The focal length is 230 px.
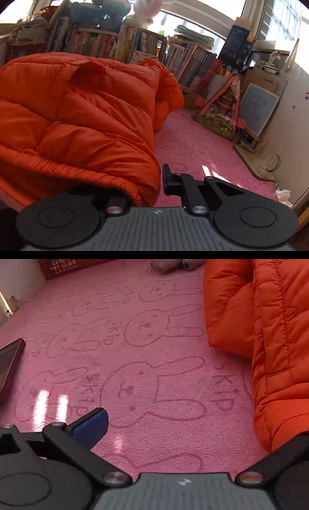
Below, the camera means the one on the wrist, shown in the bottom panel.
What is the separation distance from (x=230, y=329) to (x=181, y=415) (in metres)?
0.08

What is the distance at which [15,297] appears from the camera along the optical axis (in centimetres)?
51.1

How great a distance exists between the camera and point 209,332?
0.648ft

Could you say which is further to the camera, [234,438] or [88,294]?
[88,294]

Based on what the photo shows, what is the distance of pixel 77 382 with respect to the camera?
9.58 inches

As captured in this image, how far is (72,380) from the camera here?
24.7 centimetres

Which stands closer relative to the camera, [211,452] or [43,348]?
[211,452]

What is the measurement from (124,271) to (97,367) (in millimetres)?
292

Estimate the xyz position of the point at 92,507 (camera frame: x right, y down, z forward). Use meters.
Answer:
(-0.017, 0.032, 0.052)

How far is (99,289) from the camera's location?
0.41 metres

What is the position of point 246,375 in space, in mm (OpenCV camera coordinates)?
(81, -7, 192)

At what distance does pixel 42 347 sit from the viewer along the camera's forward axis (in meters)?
0.32

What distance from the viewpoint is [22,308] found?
48.4cm

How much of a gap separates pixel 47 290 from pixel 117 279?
0.23 metres

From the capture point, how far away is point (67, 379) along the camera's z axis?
0.822 ft

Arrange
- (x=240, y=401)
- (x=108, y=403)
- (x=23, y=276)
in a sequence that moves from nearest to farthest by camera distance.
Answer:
(x=240, y=401)
(x=108, y=403)
(x=23, y=276)

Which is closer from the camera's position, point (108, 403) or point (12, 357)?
point (108, 403)

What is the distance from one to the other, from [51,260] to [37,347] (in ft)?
1.31

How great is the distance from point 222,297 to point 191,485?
0.568 feet

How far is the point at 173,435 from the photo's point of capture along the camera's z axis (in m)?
0.17

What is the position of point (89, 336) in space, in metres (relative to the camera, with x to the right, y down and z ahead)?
(-0.090, -0.063, 0.300)

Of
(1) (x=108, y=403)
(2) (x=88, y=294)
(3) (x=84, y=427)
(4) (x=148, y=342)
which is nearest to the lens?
(3) (x=84, y=427)

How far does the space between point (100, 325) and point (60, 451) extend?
10.18 inches
